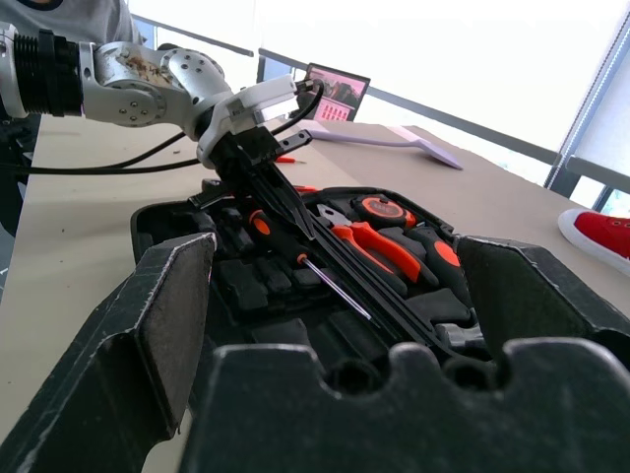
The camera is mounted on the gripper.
Question: How far from the camera would you say the spot at pixel column 252, row 255 is? Give it in cm. Number only.
Answer: 31.3

Question: the spot at pixel column 419, row 123 or the spot at pixel column 535, row 197 nearer to camera
Answer: spot at pixel column 535, row 197

Question: Estimate, in the real 3D scene, the distance from the spot at pixel column 494, row 248 to the spot at pixel column 161, row 303. Give it in cm. Number only.
Answer: 6.8

